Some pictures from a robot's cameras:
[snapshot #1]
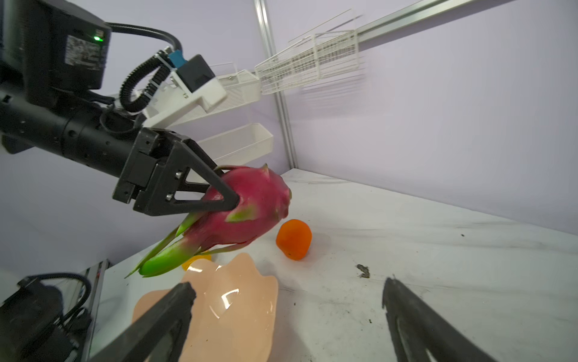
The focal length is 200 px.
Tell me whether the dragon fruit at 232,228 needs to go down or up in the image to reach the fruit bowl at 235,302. Down.
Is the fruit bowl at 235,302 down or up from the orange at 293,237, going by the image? Down.
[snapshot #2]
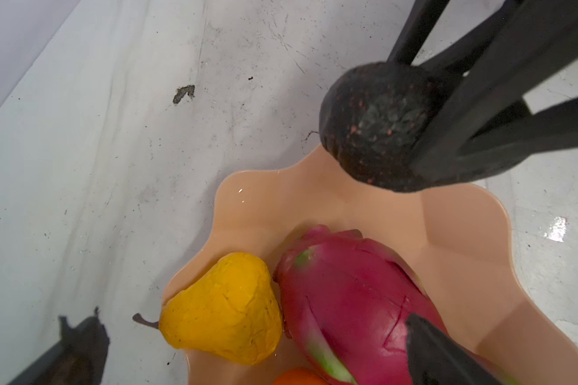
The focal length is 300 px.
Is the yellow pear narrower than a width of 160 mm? Yes.
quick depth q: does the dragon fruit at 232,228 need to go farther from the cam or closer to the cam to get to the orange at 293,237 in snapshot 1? Farther.
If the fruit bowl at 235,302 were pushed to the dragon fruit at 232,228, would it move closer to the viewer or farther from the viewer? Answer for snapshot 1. Closer.
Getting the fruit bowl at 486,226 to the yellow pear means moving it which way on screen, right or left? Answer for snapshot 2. Left.
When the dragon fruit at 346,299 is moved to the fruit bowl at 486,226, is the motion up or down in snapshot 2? Up.
